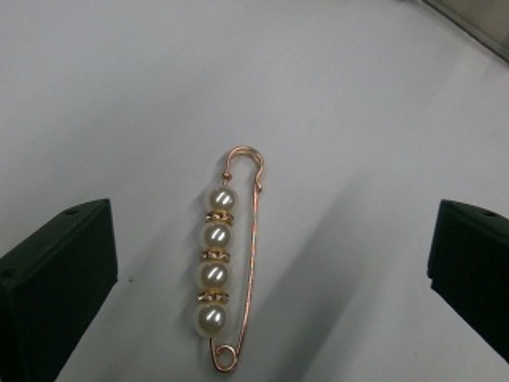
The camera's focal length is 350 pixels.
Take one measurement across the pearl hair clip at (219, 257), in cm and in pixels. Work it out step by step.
Real span ~ 2.0 cm
Endpoints: (200, 255), (254, 261)
Apparent span = sqrt((254 - 200)**2 + (261 - 255)**2) = 54 px
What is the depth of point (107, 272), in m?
0.09
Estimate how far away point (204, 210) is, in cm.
12.8
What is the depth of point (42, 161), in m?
0.13
